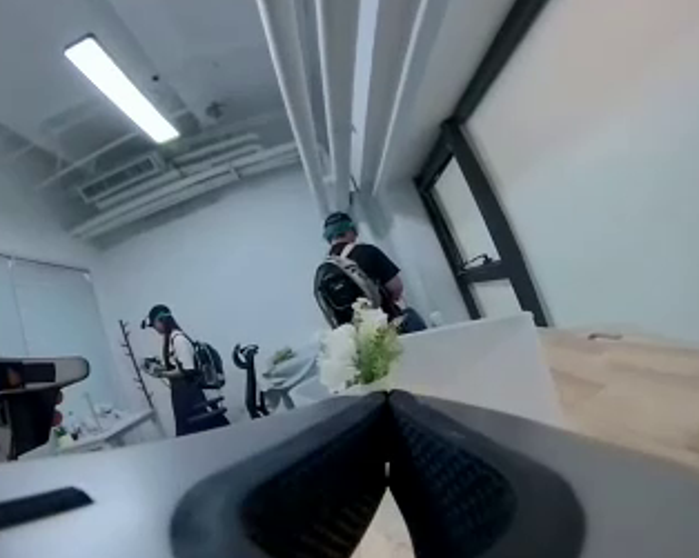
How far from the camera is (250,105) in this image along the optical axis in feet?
9.834

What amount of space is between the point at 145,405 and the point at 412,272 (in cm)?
303.6

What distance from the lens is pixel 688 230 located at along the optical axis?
24.70 inches

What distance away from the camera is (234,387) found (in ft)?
10.918

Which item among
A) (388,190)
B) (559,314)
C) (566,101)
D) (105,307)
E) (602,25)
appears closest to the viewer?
(602,25)

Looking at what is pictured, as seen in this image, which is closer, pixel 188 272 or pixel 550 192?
pixel 550 192

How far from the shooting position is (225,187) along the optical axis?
3536mm

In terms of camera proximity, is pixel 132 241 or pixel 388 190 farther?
pixel 132 241

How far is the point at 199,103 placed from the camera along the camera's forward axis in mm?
2739

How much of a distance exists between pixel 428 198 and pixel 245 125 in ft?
6.691

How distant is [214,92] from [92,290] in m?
2.440

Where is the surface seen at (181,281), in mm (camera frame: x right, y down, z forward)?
(-1768, 53, 3441)

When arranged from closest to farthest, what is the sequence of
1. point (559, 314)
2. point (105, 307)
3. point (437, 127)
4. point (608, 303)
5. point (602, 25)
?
1. point (602, 25)
2. point (608, 303)
3. point (559, 314)
4. point (437, 127)
5. point (105, 307)

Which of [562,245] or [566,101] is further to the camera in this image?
[562,245]

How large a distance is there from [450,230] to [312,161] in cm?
112.1

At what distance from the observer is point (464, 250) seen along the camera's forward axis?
7.571 ft

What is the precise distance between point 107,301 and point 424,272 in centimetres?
333.3

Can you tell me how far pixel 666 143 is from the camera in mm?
595

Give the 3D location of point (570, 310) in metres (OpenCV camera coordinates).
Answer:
(0.981, 0.165, 1.326)

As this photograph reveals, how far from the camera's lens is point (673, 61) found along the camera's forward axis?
47.1cm

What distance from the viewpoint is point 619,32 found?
22.24 inches

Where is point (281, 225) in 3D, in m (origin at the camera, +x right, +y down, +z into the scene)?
(-0.720, -0.550, 3.506)

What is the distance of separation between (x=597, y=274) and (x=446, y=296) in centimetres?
142.7
